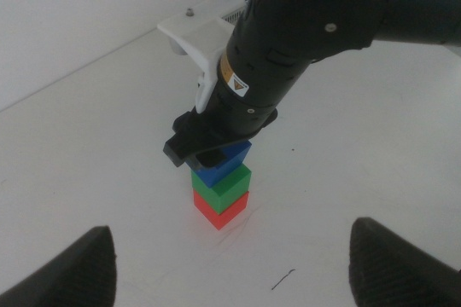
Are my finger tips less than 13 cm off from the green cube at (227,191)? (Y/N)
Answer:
N
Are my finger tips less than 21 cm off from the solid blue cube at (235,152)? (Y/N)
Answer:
N
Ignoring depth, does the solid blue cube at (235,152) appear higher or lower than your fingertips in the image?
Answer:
higher
